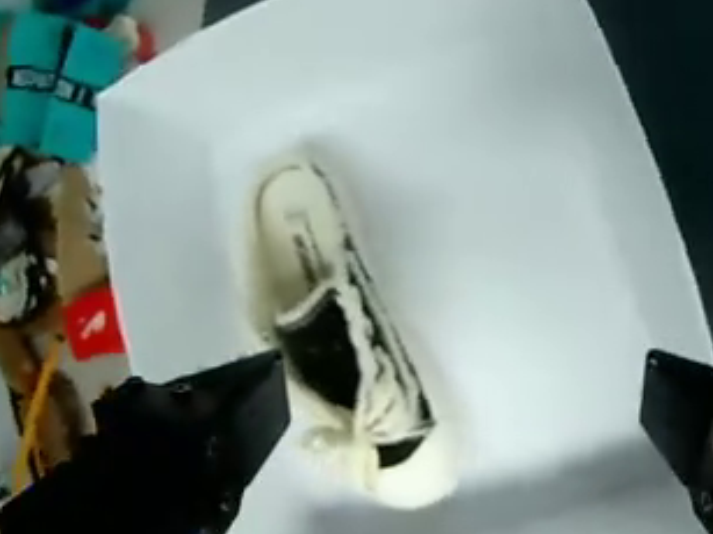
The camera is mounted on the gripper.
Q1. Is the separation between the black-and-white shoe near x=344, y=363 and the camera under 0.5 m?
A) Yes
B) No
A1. A) Yes

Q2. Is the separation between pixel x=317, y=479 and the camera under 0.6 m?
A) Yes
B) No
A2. A) Yes

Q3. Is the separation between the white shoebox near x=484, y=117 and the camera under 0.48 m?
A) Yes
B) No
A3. A) Yes

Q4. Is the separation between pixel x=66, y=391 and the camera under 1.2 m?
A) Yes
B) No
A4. B) No

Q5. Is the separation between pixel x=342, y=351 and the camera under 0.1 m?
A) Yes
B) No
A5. B) No

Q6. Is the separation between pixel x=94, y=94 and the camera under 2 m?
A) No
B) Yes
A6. B) Yes

